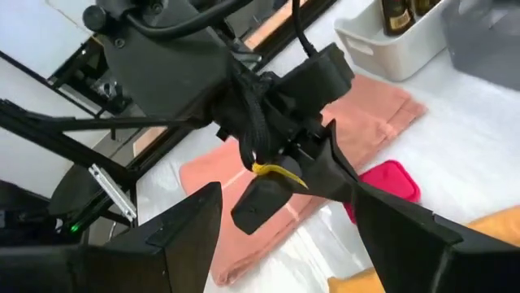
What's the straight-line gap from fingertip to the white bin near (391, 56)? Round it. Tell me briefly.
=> About 33cm.
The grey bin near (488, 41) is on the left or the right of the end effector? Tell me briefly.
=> From what I can see, right.
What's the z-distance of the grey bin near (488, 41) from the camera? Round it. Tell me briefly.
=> Its depth is about 28cm.
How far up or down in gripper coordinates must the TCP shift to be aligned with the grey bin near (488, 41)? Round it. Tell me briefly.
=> It's 6cm up in the gripper's frame.
